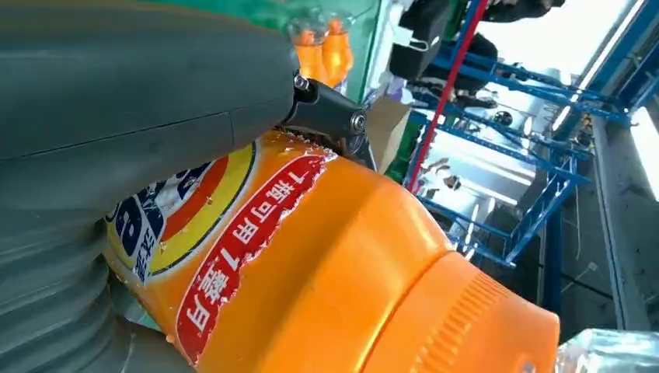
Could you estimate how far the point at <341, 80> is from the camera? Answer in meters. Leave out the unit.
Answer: 0.641
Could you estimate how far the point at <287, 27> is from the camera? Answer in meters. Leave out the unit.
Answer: 0.524
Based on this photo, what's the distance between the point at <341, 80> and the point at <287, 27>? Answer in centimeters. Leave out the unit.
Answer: 15.3
